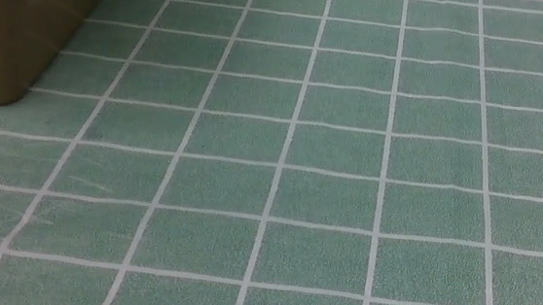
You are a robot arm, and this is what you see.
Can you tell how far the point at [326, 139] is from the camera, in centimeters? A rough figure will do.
Estimated at 42 centimeters.

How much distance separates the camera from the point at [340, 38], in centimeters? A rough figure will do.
I'd say 51 centimeters.

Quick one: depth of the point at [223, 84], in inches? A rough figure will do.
18 inches from the camera.

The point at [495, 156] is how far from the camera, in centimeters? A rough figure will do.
42 centimeters.

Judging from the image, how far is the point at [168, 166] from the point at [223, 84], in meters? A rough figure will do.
~0.08 meters

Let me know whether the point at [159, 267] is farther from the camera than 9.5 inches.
Yes.

